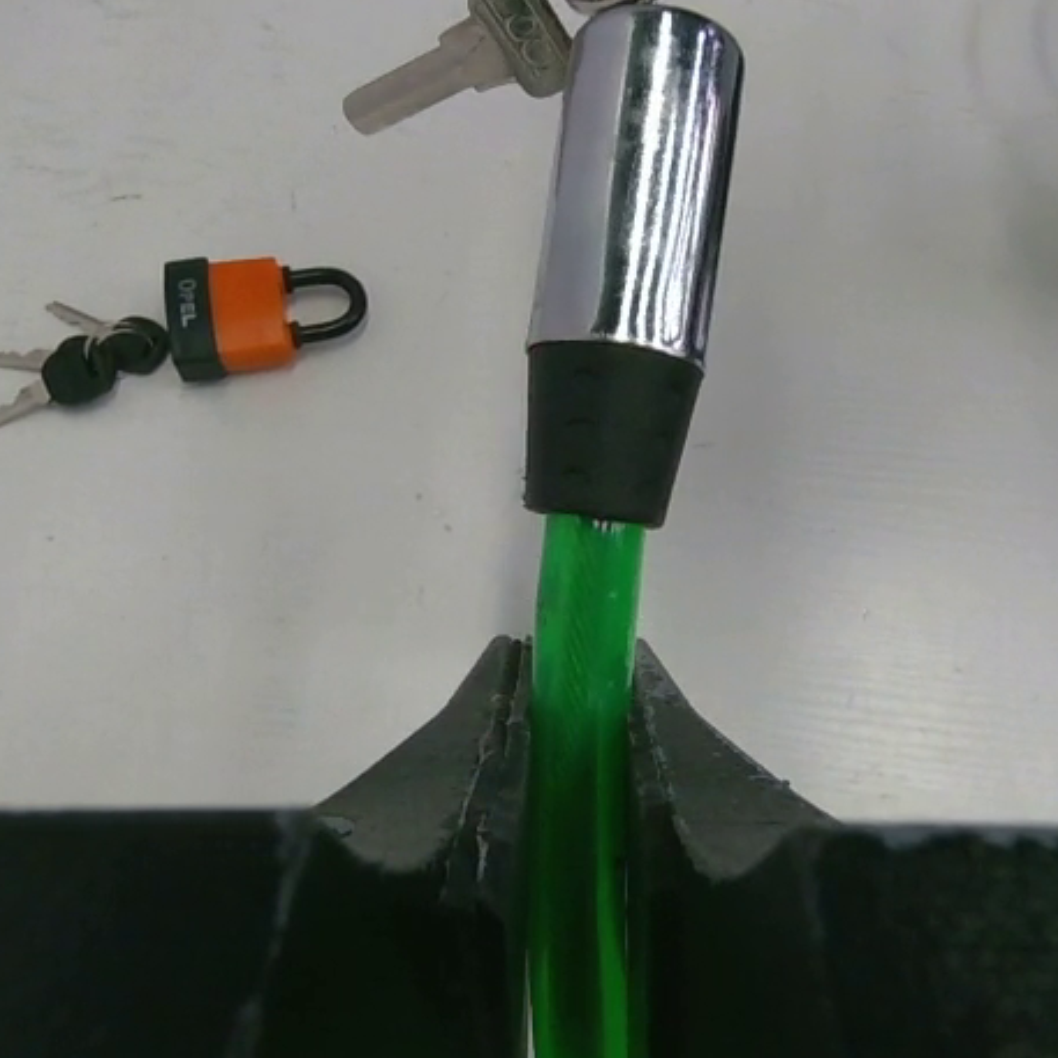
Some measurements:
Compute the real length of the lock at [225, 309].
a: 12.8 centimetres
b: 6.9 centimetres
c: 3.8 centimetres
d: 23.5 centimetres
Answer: b: 6.9 centimetres
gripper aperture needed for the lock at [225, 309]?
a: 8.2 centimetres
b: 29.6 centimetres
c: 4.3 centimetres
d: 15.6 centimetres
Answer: c: 4.3 centimetres
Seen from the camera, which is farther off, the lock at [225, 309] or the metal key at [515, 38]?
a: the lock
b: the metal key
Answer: a: the lock
